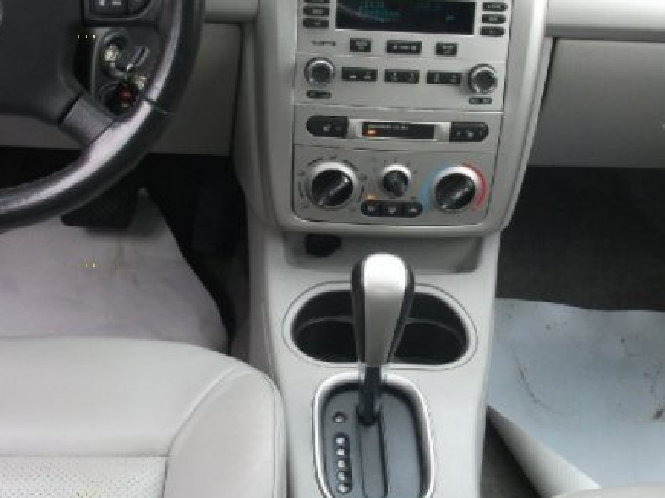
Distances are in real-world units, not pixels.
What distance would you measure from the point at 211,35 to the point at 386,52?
0.24 m

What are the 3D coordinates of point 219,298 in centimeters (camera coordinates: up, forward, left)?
(-9, 193, 20)

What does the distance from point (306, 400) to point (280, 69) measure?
44cm

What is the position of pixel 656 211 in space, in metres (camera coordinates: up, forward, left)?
(0.08, 2.14, -0.67)

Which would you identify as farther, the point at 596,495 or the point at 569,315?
the point at 569,315

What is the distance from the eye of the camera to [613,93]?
4.91ft

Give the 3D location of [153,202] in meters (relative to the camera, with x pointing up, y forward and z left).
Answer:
(0.09, 2.02, 0.34)

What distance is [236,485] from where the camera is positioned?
104cm

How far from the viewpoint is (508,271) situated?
2.07 m

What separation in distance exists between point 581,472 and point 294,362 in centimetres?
53

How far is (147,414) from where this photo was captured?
3.68 feet

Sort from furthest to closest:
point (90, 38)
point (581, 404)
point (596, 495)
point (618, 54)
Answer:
1. point (581, 404)
2. point (618, 54)
3. point (90, 38)
4. point (596, 495)

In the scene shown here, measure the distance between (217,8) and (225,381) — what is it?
0.48m

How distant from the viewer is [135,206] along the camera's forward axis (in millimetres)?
1988

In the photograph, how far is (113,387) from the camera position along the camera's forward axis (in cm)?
115

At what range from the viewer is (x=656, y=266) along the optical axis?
209 centimetres

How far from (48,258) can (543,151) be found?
909mm

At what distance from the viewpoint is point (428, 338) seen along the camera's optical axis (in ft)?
5.22

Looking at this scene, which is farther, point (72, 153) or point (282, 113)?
point (72, 153)

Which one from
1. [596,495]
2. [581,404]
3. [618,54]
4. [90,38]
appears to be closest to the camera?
[596,495]

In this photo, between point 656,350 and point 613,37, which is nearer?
point 613,37

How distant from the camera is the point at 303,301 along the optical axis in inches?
60.4

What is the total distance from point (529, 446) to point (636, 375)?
297 millimetres
